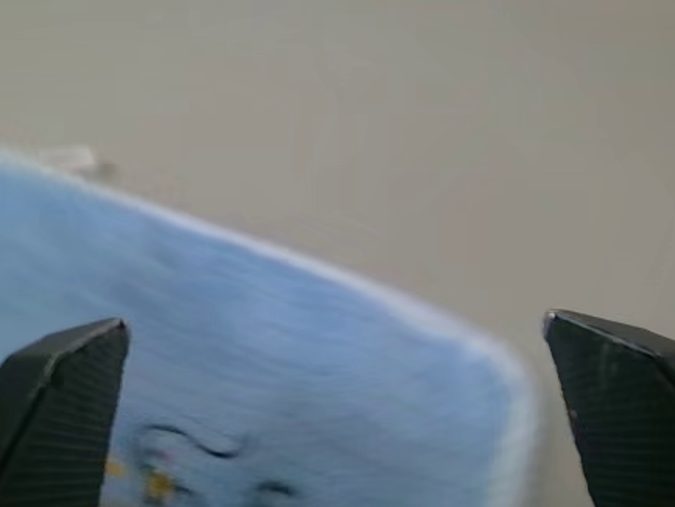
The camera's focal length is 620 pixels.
- i need the depth for point (574, 393)
Measure in centimetres. Digits only.
= 9.6
- How far is point (60, 398) from where the picture was taken? Measure in centimetres. Digits only.
= 7.1
- Give an estimate of the distance between point (574, 393) and point (627, 386). Measure in centimetres. Digits only.
= 1.5
- Let me know how far beyond point (77, 482) point (186, 471) sits along the viewing direction. Measure in centimetres. Digits only.
= 8.3
- Straight-line distance, point (77, 482) to point (586, 470)? Measure in centimetres. Digits only.
= 7.2
- From this vantage point, how far off is point (116, 342)? Measure in centimetres. Digits only.
= 9.7
- Checking: how far is point (586, 470) from my camera right now? Measure in centimetres. Digits only.
= 9.2
- Find the distance between point (627, 386) and the camera. Measure in centimetres. Digits only.
= 8.2
